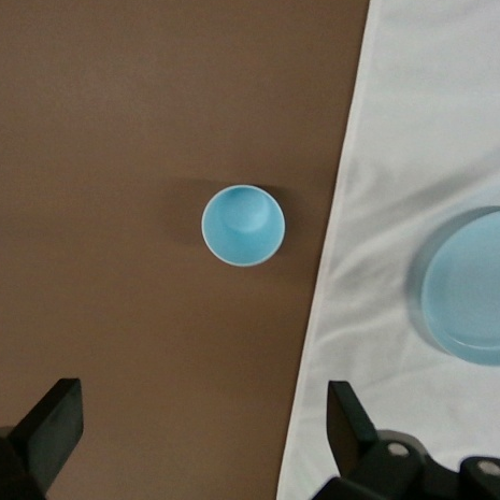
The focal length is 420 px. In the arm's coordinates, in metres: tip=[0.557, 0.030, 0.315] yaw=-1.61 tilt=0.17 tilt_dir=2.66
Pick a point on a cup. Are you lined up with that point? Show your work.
Cup: at (242, 225)
Where the gripper would land: (240, 238)
Gap right in the picture ≈ 0.002 m
Gap up in the picture ≈ 0.012 m
Picture right, in the arm's axes = (cos(yaw), sin(yaw)) = (cos(-1.61), sin(-1.61)) = (-0.039, -0.999)
Picture up, in the arm's axes = (-sin(yaw), cos(yaw)) = (0.999, -0.039)
Move = gap right × picture right + gap up × picture up = 0.002 × (-0.039, -0.999) + 0.012 × (0.999, -0.039) = (0.012, -0.002) m
New position = tip + move = (0.557, 0.030) + (0.012, -0.002) = (0.569, 0.028) m
Distance to move = √(0.012² + (-0.002)²) = 0.012 m
Lined up (within 0.02 m)? 0.012 < 0.02, so yes
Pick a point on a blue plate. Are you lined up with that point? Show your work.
Blue plate: at (497, 286)
Where the gripper would land: (240, 238)
Gap right in the picture ≈ 0.288 m
Gap up in the picture ≈ -0.059 m
Picture right, in the arm's axes = (cos(yaw), sin(yaw)) = (cos(-1.61), sin(-1.61)) = (-0.039, -0.999)
Picture up, in the arm's axes = (-sin(yaw), cos(yaw)) = (0.999, -0.039)
Move = gap right × picture right + gap up × picture up = 0.288 × (-0.039, -0.999) + (-0.059) × (0.999, -0.039) = (-0.070, -0.285) m
New position = tip + move = (0.557, 0.030) + (-0.070, -0.285) = (0.487, -0.255) m
Distance to move = √((-0.070)² + (-0.285)²) = 0.293 m
Lined up (within 0.02 m)? 0.293 ≥ 0.02, so no
